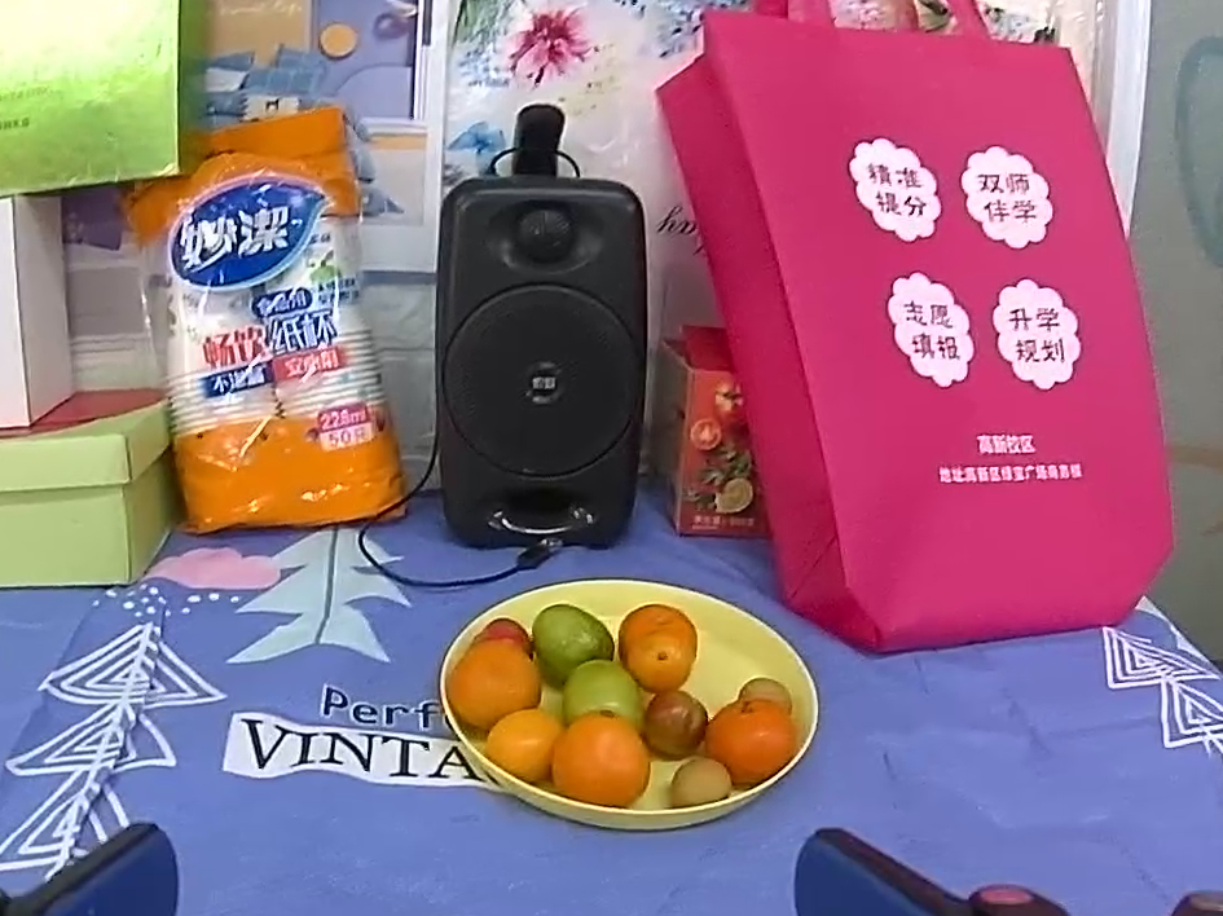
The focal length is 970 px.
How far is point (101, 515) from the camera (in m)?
0.537
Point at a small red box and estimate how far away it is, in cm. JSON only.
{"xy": [702, 422], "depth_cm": 60.0}
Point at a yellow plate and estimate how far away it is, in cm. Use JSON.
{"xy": [738, 650], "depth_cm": 51.2}
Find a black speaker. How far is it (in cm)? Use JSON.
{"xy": [544, 264], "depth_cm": 54.6}
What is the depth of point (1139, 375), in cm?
54.3
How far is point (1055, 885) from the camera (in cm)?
35.5
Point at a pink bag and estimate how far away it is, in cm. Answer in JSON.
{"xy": [910, 223], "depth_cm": 53.8}
